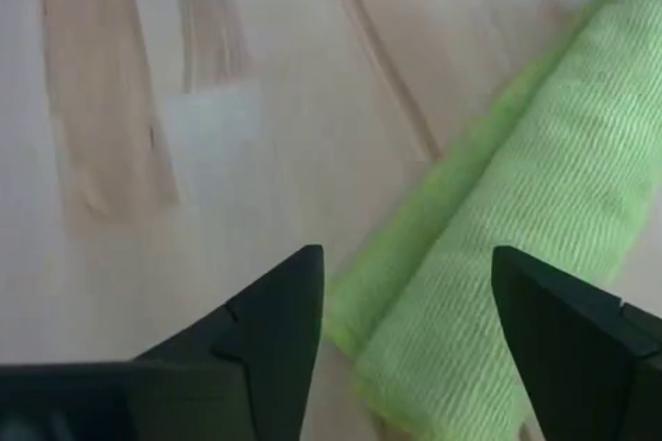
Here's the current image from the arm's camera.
left or right for the lime green towel at (552, 200)
Use a full sentence. -> The lime green towel at (552, 200) is positioned to the gripper's right.
What distance along the pointing axis separates the jaws from the lime green towel at (552, 200)? Use a full sentence. -> The gripper's remaining advance to be level with the lime green towel at (552, 200) is 4.5 centimetres.
